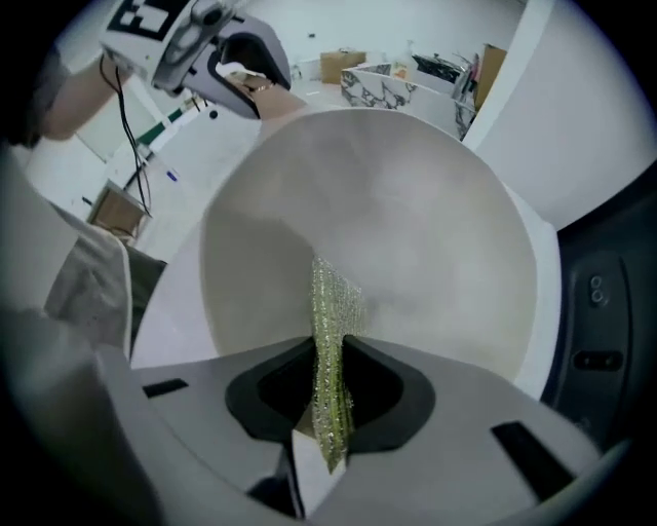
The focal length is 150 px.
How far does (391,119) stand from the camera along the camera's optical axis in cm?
13.3

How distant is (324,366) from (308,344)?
0.054 ft

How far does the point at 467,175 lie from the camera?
5.44 inches

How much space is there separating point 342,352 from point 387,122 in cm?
22.7

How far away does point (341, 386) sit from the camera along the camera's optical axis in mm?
80

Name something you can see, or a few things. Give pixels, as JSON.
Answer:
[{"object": "thin yellow-green scrubber", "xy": [332, 303]}]

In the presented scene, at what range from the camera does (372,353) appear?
75 mm

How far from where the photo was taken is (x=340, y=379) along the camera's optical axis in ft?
0.270

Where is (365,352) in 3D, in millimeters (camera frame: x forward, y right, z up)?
(76, 18, -50)

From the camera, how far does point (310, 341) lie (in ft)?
0.302

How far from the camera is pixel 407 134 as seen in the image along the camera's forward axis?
5.61 inches

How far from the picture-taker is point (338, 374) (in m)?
0.083

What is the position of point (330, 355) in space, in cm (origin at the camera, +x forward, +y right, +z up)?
(8.6, -0.2, -5.8)

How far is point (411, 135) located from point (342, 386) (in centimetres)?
24.9
